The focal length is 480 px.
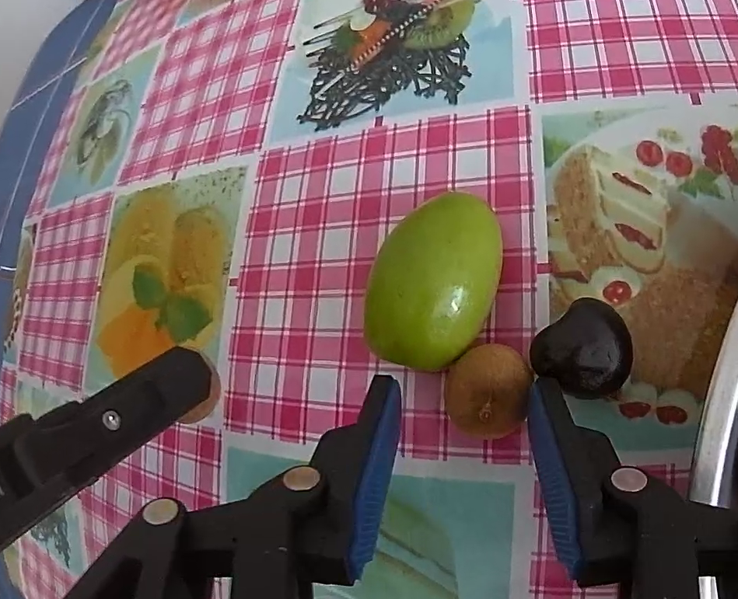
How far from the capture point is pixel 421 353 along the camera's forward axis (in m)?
0.131

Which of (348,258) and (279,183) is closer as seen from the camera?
(348,258)

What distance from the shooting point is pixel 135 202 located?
255 mm

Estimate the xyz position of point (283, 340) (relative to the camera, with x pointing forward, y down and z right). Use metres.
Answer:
(0.184, 0.016, -0.034)

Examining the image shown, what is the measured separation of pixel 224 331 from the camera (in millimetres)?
200

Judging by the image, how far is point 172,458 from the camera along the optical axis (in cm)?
20.0

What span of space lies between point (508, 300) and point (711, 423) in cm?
7.6

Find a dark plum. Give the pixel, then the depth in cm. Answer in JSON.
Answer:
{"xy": [582, 345], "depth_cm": 11.6}

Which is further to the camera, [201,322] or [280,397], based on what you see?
[201,322]

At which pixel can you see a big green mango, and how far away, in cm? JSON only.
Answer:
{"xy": [434, 280], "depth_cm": 12.8}

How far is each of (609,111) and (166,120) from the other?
0.249 metres

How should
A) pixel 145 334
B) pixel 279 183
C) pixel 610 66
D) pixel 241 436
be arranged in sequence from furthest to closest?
pixel 145 334 → pixel 279 183 → pixel 241 436 → pixel 610 66

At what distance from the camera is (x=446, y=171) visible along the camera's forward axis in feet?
0.549

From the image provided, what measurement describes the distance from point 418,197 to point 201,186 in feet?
0.397

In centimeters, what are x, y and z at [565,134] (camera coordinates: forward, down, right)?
(14.9, -5.8, 6.7)

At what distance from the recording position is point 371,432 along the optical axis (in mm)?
100

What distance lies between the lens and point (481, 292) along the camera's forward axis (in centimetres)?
12.9

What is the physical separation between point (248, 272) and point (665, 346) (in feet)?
0.530

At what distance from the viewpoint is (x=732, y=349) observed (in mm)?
86
